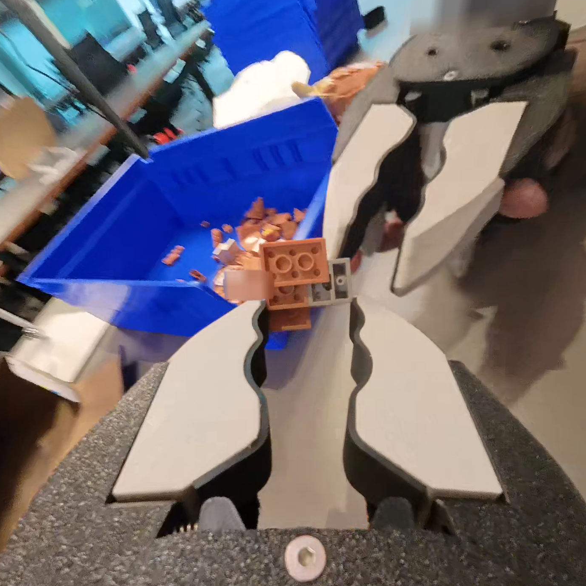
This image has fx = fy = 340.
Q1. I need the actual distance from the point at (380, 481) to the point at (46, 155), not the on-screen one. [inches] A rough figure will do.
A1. 88

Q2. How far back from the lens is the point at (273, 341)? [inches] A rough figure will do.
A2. 11

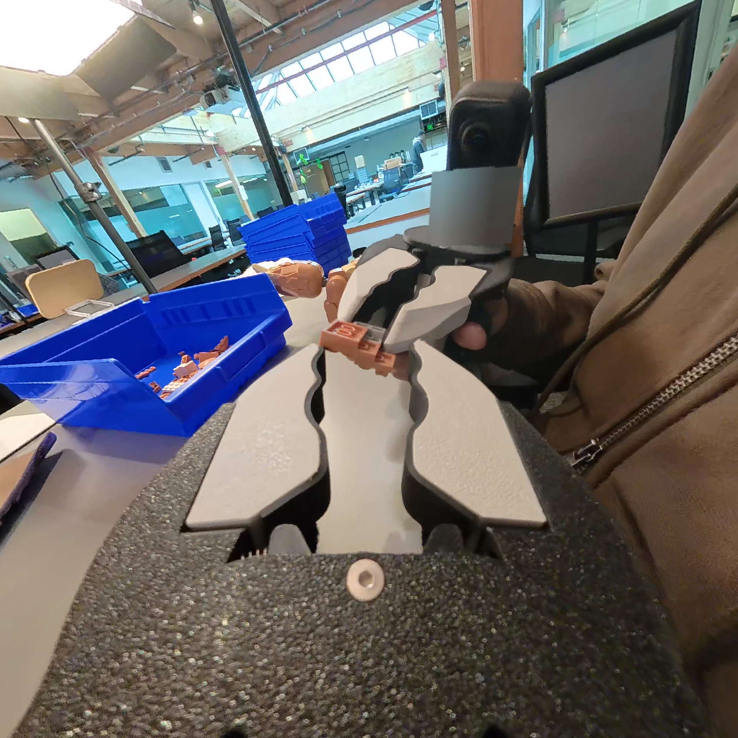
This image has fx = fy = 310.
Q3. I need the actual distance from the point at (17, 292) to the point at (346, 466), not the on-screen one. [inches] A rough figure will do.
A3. 161

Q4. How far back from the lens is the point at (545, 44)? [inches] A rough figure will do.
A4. 159

